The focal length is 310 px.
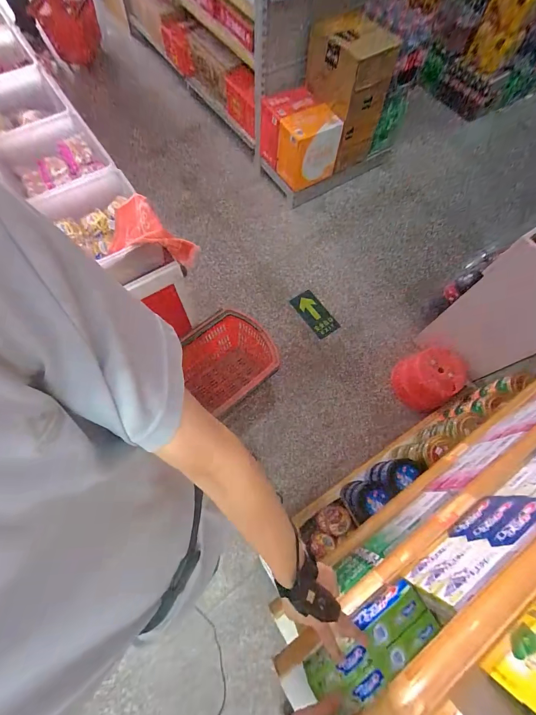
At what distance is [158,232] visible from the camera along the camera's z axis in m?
0.819

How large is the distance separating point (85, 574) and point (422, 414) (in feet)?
4.817

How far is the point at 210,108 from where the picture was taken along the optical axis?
7.286ft

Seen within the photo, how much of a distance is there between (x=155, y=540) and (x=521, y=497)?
23.02 inches

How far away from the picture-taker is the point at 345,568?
711 millimetres

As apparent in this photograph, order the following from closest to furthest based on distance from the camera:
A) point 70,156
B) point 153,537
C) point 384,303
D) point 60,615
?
point 60,615 → point 153,537 → point 70,156 → point 384,303

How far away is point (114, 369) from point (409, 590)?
1.913 ft

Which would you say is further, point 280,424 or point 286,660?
point 280,424

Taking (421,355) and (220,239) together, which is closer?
(421,355)

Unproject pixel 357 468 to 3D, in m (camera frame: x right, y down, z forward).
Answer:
(0.394, 0.487, 1.356)

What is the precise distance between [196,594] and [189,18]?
309.7 centimetres

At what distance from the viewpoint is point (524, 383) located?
1.067 m

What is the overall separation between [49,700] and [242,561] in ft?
3.704

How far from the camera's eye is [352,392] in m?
1.550

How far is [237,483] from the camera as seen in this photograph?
32.7 cm

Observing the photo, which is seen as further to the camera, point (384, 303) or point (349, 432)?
point (384, 303)

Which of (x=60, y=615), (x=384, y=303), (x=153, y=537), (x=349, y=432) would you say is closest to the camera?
(x=60, y=615)

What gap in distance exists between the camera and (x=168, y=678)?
1.137m

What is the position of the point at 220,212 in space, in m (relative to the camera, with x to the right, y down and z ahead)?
(-0.323, -0.987, 2.099)

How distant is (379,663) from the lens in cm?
46.8

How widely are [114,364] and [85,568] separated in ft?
0.593

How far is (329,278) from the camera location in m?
1.779

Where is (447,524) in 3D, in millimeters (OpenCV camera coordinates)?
(340, 316, 584)
